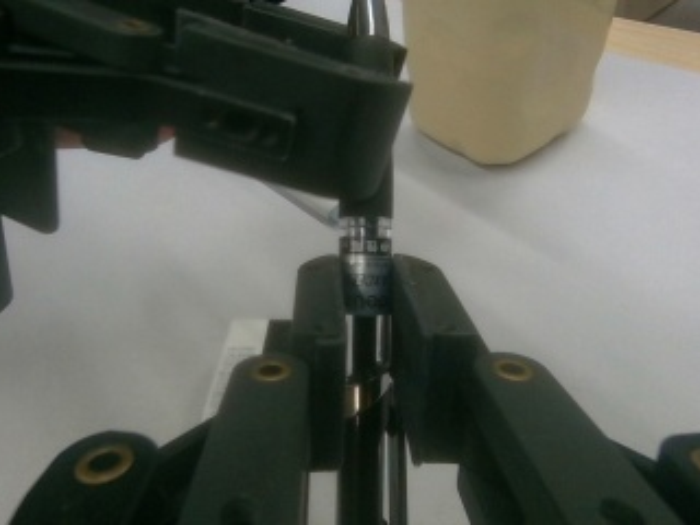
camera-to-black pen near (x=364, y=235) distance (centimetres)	8.6
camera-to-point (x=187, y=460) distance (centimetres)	5.9
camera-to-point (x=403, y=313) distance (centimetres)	8.1
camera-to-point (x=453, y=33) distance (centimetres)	22.9
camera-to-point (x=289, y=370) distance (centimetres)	6.6
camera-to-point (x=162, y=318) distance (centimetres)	23.2
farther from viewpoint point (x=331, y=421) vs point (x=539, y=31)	point (x=539, y=31)
